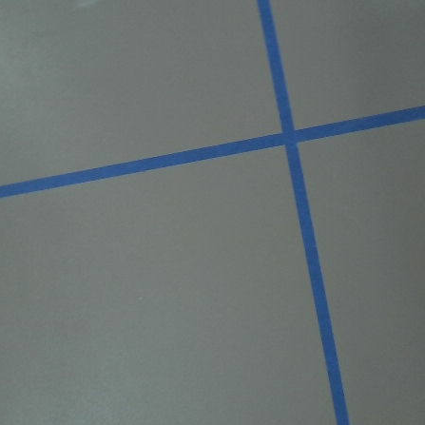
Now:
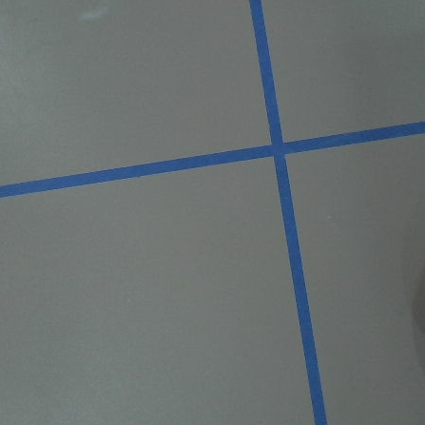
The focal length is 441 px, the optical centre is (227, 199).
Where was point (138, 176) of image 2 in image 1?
[143, 171]
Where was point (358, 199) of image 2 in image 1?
[377, 187]
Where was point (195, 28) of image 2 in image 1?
[196, 10]
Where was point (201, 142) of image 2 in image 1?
[207, 133]
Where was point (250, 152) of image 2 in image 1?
[260, 142]
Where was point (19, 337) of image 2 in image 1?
[31, 339]
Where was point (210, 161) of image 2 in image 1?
[218, 152]
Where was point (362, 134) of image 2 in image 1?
[380, 117]
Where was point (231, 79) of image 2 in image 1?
[237, 64]
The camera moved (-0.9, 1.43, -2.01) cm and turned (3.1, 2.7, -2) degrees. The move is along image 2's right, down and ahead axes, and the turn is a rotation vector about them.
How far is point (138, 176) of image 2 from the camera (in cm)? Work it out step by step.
In image 1: (143, 171)
Lens distortion: small
With the camera's turn undone = (143, 171) rotated by (-3.1, -2.7, 2) degrees = (122, 191)
Shift in x = 122 − 138 = -16 px
Pixels from centre = 122 − 227 = -105 px
Depth = (focal length × move right − pixels from centre × move ahead) / shift = (441 × (-0.9) − (-105) × (-2.01)) / (-16) = (-396.9 − 211.05) / (-16) = -607.95 / (-16) = 38.0 cm
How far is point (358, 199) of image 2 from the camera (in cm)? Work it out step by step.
In image 1: (377, 187)
Lens distortion: small
With the camera's turn undone = (377, 187) rotated by (-3.1, -2.7, 2) degrees = (354, 216)
Shift in y = 216 − 199 = 17 px
Pixels from centre = 216 − 199 = 17 px
Depth = (focal length × move down − pixels from centre × move ahead) / shift = (441 × 1.43 − 17 × (-2.01)) / 17 = (630.63 − (-34.17)) / 17 = 664.8 / 17 = 39.1 cm
